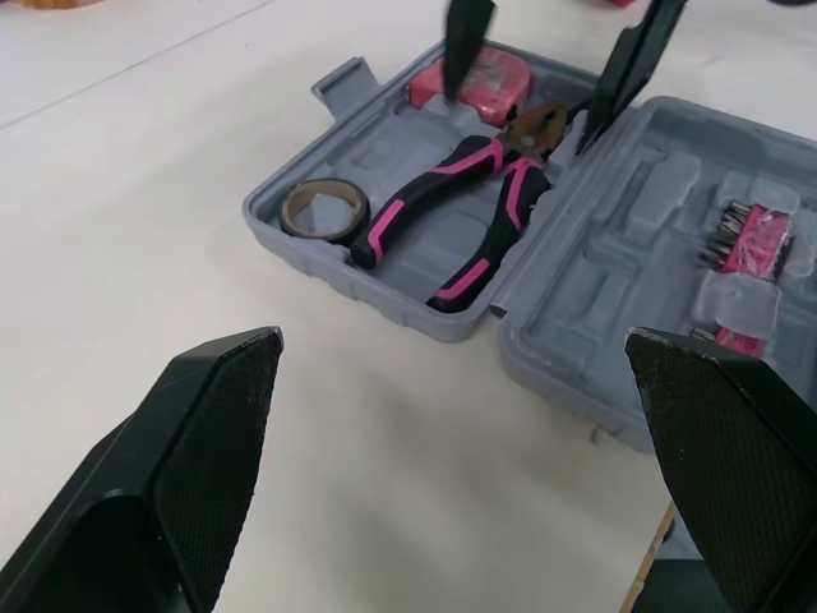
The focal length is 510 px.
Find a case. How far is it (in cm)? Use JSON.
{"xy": [605, 262], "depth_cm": 21.7}
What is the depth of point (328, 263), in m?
0.207
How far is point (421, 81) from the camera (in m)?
0.289
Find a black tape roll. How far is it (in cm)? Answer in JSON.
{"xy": [299, 198], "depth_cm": 23.9}
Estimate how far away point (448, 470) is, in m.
0.171
